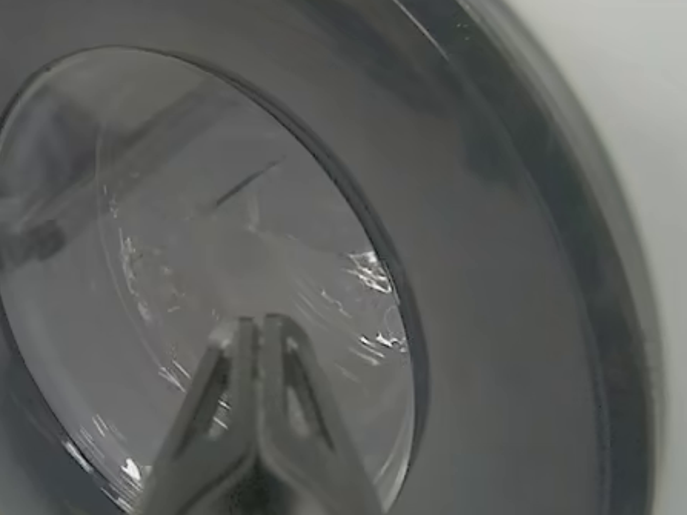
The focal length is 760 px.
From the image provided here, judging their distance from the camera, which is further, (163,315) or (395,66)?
(163,315)

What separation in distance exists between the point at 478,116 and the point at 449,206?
0.038 m

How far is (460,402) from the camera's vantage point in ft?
1.000

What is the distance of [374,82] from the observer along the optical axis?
26.5cm

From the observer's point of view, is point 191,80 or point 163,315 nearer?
point 191,80

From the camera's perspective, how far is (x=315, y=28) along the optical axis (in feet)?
0.879

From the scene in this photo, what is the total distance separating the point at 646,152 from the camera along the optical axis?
263 mm

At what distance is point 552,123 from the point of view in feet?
0.775

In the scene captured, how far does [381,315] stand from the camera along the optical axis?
1.120ft

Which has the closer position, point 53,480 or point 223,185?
point 223,185

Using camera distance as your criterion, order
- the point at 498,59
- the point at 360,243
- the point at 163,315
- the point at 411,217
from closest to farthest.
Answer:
1. the point at 498,59
2. the point at 411,217
3. the point at 360,243
4. the point at 163,315

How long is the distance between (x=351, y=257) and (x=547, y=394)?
0.110 metres

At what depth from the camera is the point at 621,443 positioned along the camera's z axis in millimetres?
263

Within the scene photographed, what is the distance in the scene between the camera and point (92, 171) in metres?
0.431

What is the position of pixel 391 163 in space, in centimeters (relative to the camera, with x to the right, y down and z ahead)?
(1.6, -3.4, 28.1)

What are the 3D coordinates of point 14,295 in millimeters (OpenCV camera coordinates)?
(-223, 27, 491)

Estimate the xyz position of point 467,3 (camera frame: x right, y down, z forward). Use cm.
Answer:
(3.8, -7.8, 23.5)

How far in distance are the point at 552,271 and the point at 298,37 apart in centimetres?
12.2

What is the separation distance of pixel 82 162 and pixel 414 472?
0.835 ft

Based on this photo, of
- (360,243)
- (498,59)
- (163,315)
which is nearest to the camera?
(498,59)

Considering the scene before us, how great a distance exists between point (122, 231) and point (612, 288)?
0.298 m

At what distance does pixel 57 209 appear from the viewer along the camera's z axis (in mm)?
460

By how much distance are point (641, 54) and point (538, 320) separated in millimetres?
93
